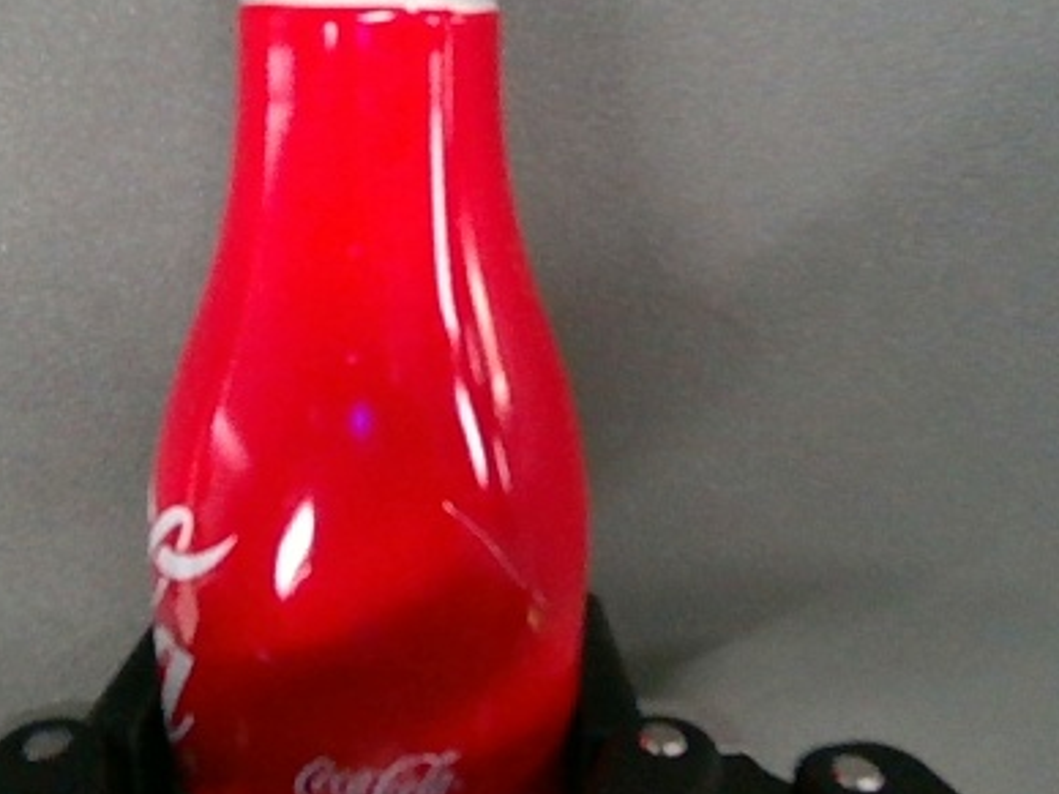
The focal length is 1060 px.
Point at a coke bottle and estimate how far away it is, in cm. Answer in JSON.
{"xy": [372, 487], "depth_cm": 10.7}
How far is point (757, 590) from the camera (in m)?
0.155
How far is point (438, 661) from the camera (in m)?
0.109
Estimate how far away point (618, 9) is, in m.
0.134
